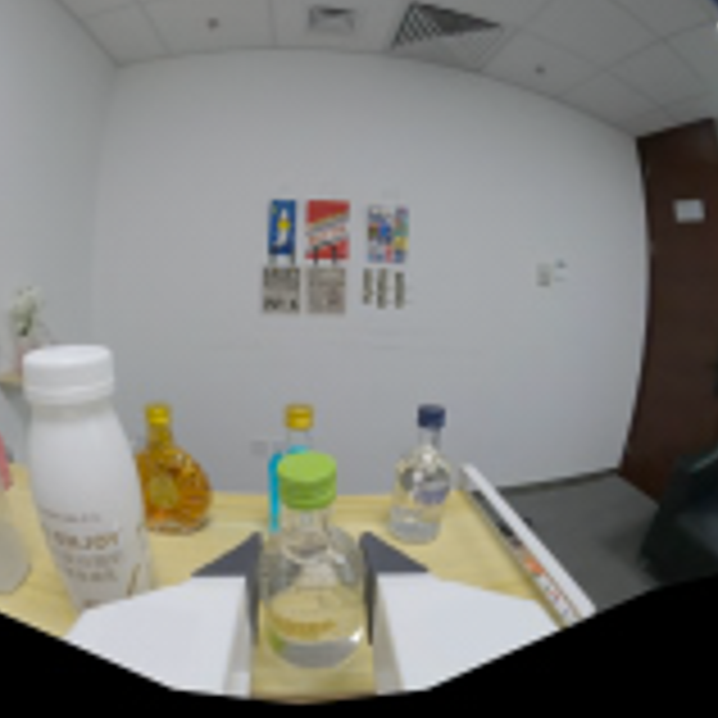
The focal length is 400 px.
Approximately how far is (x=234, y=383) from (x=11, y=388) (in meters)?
1.084

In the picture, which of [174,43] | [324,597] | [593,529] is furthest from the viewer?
[593,529]

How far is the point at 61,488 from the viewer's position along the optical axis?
0.368ft

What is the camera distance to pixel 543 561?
0.663ft

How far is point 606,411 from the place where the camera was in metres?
2.389

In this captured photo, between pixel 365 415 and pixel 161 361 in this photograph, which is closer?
pixel 161 361

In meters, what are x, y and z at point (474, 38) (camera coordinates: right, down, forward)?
(0.674, -1.602, 1.442)

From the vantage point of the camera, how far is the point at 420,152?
1.866m

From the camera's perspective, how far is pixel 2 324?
98.9 centimetres

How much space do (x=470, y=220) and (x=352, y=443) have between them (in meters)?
1.341

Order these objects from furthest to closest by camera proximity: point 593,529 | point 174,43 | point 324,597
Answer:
point 593,529
point 174,43
point 324,597

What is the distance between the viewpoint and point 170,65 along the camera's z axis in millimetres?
1540

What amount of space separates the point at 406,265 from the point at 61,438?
76.60 inches

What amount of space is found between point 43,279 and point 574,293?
2.802m

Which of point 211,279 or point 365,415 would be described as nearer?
point 211,279

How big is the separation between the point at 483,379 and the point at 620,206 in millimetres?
1620

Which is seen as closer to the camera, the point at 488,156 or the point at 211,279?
the point at 211,279

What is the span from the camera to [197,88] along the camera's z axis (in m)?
1.602

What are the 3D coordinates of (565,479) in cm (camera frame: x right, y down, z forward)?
(146.4, 82.9, 239.9)

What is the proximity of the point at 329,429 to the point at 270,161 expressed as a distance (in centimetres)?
140.1

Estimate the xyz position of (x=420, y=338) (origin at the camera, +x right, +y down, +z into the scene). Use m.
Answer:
(0.321, -0.103, 2.042)

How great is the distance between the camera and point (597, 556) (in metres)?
1.611

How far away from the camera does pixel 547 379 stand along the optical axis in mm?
2235
